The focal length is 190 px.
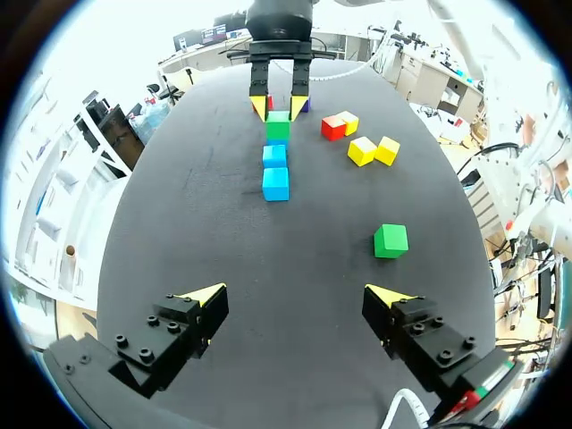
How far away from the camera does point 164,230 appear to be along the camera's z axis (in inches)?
8.90

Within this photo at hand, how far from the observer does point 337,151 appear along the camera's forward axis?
284 millimetres

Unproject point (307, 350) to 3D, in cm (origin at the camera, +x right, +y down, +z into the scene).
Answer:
(1.4, 13.8, 16.1)

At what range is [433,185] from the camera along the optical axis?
0.253 meters

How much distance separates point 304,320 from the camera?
17.7cm

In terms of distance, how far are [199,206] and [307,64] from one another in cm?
23.9

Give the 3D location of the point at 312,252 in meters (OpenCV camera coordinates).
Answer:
(0.020, 0.039, 0.211)

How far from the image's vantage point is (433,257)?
7.83 inches

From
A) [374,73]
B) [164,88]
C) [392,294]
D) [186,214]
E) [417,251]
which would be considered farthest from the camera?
[164,88]

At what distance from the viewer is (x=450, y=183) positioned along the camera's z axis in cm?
25.5

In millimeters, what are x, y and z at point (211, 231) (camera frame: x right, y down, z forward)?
(-107, 16, 225)

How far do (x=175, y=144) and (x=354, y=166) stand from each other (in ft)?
1.157

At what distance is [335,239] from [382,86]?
534 millimetres

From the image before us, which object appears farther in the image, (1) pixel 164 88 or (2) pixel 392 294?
(1) pixel 164 88

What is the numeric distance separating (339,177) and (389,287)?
0.162 meters

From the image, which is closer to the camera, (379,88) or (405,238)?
(405,238)

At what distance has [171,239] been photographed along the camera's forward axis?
22.0cm

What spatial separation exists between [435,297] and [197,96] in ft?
2.327

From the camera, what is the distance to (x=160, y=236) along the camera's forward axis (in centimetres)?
22.2

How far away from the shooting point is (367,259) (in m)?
0.204

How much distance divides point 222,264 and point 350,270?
0.149m

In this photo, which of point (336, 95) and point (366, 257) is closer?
point (366, 257)

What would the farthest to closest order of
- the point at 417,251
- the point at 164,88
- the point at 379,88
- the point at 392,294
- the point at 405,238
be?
the point at 164,88, the point at 379,88, the point at 417,251, the point at 405,238, the point at 392,294
